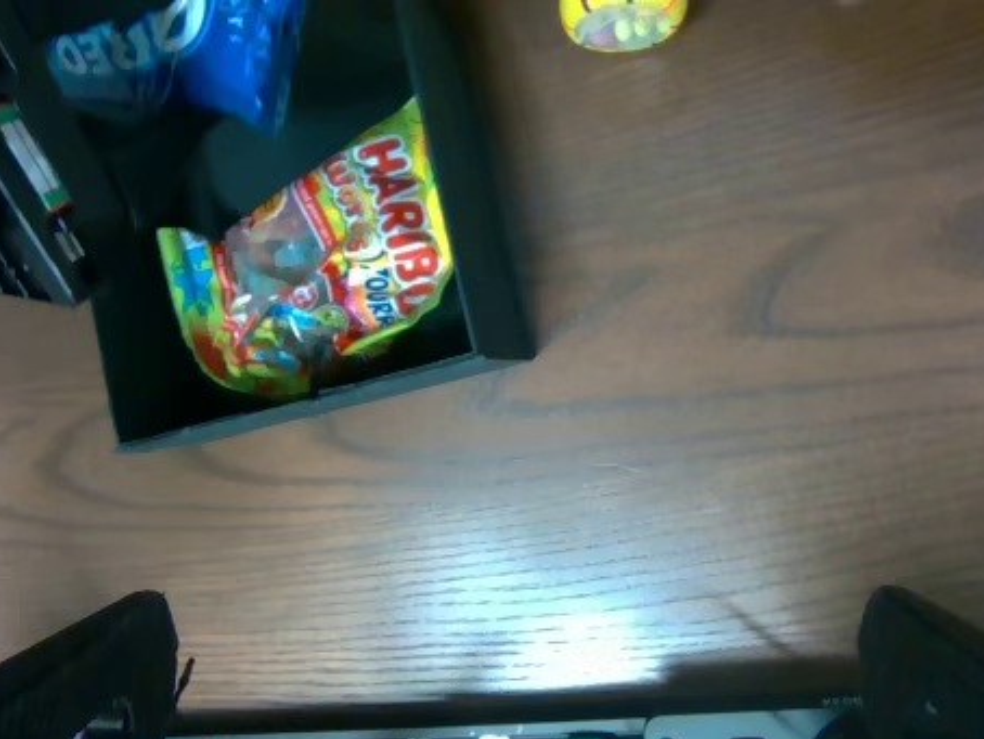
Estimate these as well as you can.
Question: What is the Euclidean distance from the gripper fingertips to the blue Oreo packet?
Answer: 25.4 centimeters

